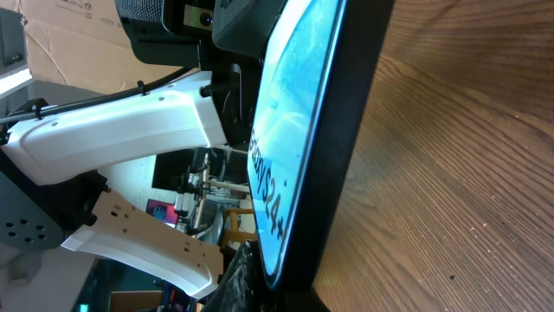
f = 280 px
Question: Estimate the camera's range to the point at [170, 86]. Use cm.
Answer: Roughly 24.3 cm.

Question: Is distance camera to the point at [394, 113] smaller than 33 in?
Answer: yep

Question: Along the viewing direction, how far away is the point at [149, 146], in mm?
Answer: Roughly 249 mm.

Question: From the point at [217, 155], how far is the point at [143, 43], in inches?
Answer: Around 135.6 in.

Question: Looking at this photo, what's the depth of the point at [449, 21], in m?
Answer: Estimated at 0.297 m.

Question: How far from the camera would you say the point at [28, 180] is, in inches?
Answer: It's roughly 9.8 in from the lens.

